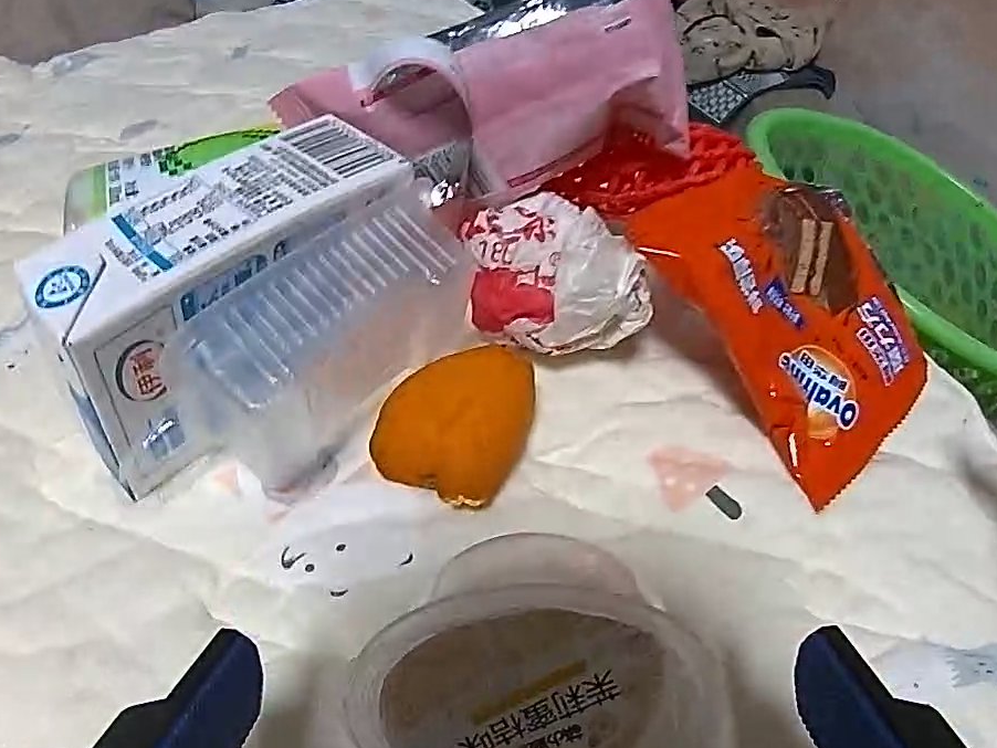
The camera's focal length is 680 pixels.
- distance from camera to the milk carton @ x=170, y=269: 13.7cm
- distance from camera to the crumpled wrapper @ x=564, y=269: 18.7cm
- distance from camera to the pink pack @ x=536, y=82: 17.9cm
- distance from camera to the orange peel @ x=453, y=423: 17.5cm
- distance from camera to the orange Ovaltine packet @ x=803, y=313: 20.8cm
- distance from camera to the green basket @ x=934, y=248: 46.4cm
